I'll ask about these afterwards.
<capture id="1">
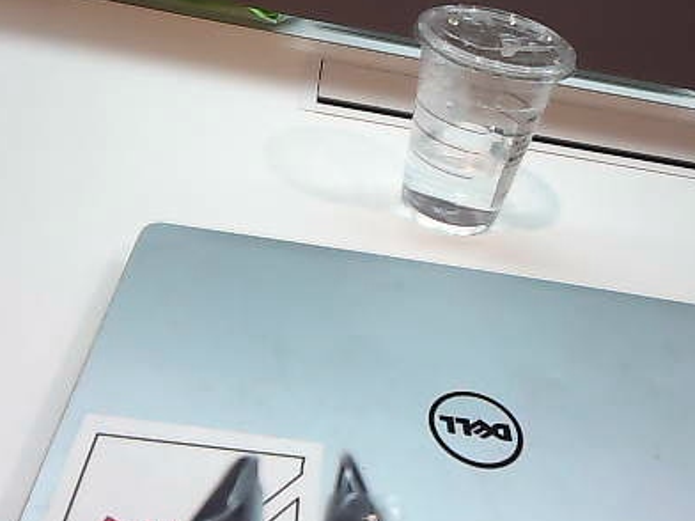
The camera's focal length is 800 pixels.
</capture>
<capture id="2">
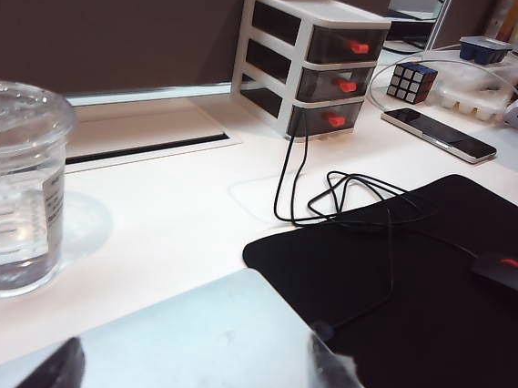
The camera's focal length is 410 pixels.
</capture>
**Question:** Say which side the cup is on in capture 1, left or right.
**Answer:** right

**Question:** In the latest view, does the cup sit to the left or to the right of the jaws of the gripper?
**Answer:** left

